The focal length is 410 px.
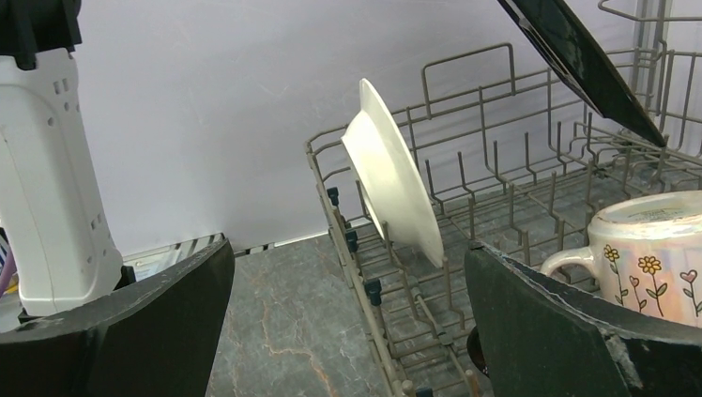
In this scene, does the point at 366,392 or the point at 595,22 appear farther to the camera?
the point at 595,22

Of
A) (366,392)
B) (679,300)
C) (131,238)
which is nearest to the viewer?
(679,300)

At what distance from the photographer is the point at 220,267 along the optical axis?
0.436ft

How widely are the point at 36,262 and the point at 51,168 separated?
79mm

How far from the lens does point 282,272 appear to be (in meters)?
0.553

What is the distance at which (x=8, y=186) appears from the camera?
27.6 centimetres

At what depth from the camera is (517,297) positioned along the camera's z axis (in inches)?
3.95

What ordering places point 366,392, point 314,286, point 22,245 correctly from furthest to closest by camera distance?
point 314,286 → point 366,392 → point 22,245

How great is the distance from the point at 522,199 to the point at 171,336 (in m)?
0.568

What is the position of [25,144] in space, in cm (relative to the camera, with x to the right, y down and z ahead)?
(-21.4, -3.6, 26.5)

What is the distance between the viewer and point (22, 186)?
0.908ft

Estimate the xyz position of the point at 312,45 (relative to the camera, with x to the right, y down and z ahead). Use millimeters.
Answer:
(-54, -215, 571)

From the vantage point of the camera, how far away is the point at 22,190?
27.8cm

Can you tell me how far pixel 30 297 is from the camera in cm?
31.0

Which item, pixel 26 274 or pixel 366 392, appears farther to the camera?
pixel 366 392

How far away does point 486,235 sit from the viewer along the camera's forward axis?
529mm

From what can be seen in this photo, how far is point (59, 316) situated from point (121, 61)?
580 millimetres

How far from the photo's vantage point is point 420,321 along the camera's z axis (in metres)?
0.414

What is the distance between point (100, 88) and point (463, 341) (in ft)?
1.880

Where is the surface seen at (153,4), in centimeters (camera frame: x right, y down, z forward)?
(-25.7, -25.3, 52.8)

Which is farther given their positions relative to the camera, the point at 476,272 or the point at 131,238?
the point at 131,238

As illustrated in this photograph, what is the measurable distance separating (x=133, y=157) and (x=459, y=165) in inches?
19.67

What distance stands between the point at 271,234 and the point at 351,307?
0.280 meters
